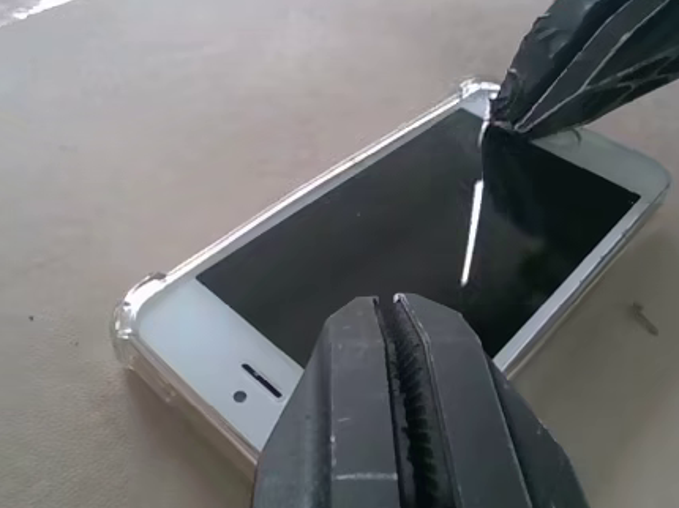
Question: Of the white smartphone @ x=409, y=240 and the spot at pixel x=390, y=153, which lies nearer to the camera? Return JSON.
Answer: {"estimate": "white smartphone @ x=409, y=240"}

Question: From the camera, how far is the spot at pixel x=321, y=224? Give it in metres. Return JSON.
Answer: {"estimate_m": 0.140}

Question: Estimate the camera's range to the spot at pixel x=333, y=470. Give it in metres. Return JSON.
Answer: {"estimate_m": 0.059}

Question: Compute the depth of the spot at pixel x=550, y=251 in camera coordinates. Give it in metres. Return JSON.
Answer: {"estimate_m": 0.136}

Question: Estimate the camera's range to the spot at pixel x=278, y=29. Give it in metres. Return JSON.
Answer: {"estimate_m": 0.201}

Question: Tell me: the spot at pixel x=526, y=131 or the spot at pixel x=379, y=338, which is nearer the camera? Return JSON.
Answer: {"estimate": "spot at pixel x=379, y=338"}

